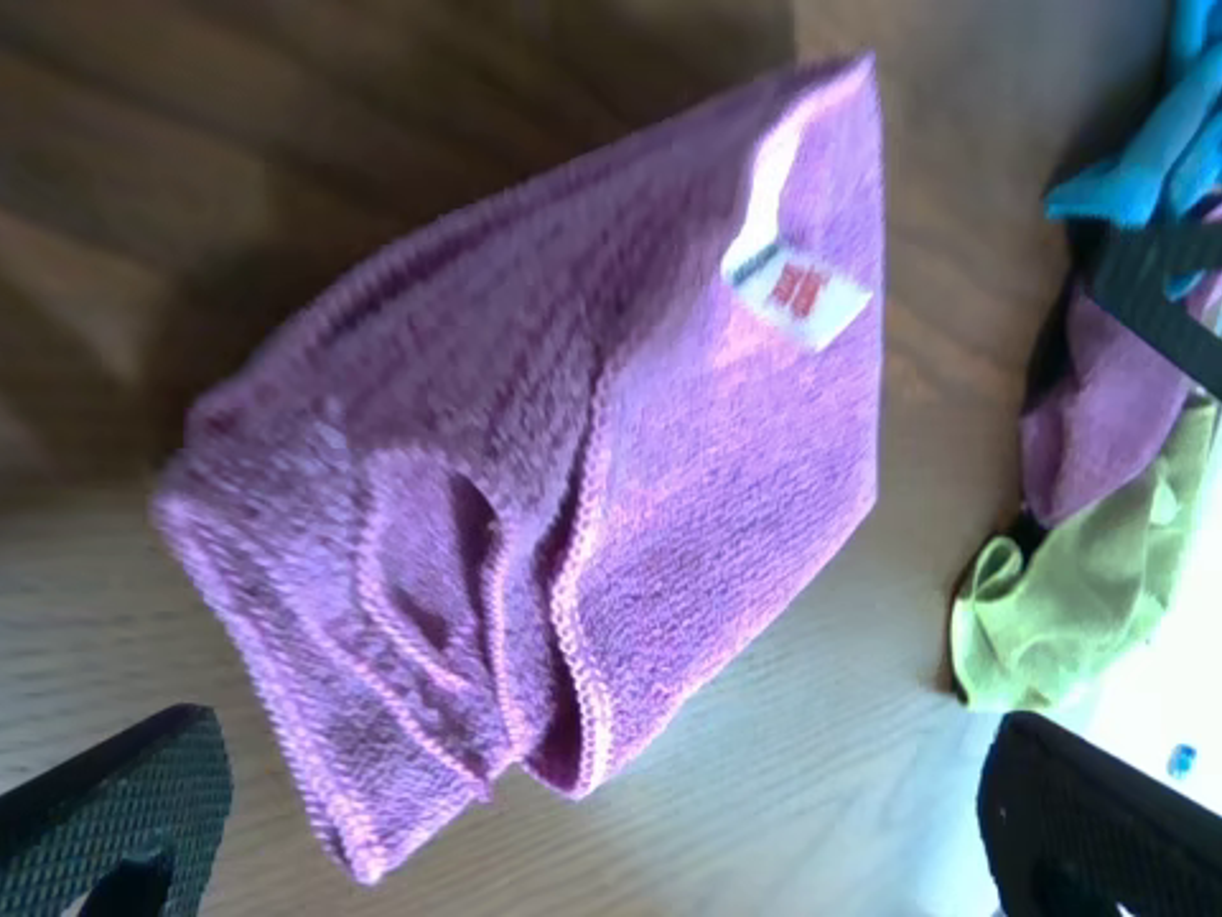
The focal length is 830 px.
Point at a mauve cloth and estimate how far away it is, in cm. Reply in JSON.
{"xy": [520, 480], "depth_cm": 10.3}
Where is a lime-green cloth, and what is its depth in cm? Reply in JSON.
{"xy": [1057, 612], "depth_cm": 42.0}
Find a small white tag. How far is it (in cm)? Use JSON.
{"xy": [803, 296], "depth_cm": 14.0}
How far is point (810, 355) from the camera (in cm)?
17.2
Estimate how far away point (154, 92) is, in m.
0.11
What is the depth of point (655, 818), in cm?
25.2
